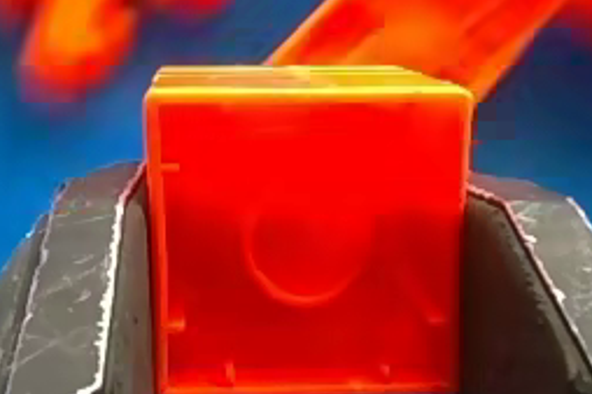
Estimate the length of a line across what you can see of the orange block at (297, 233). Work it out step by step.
Actual span ≈ 3.0 cm
Opposite edges: (150, 233), (460, 233)
Span in the image = 460 − 150 = 310 px
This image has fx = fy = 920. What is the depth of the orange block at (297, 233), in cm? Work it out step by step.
Distance from the camera = focal length × actual span / span in the image = 920 × 3.0 / 310 = 8.9 cm
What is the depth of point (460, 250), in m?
0.089
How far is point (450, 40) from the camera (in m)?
0.183
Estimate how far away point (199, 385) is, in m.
0.094
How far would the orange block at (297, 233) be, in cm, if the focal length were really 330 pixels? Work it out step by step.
Distance from the camera = focal length × actual span / span in the image = 330 × 3.0 / 310 = 3.2 cm
